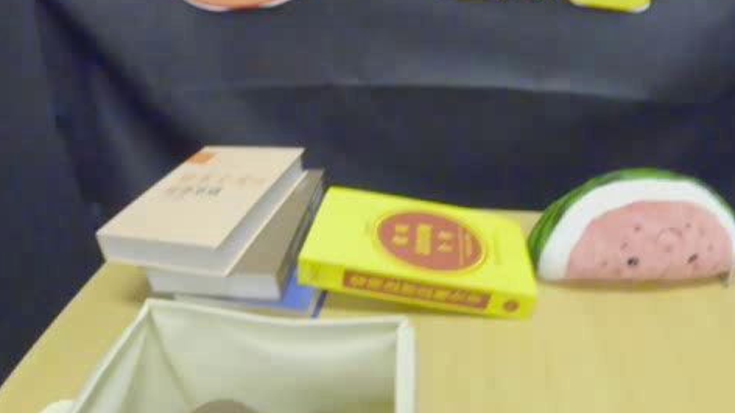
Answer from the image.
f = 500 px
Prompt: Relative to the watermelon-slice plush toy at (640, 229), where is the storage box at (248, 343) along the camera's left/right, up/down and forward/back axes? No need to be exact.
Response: 38 cm to the left, 10 cm down and 24 cm back

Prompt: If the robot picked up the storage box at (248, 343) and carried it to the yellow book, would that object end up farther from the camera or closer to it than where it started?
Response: Farther

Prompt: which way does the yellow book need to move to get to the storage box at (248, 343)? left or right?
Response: Left

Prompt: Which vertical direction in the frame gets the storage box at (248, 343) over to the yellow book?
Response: Up

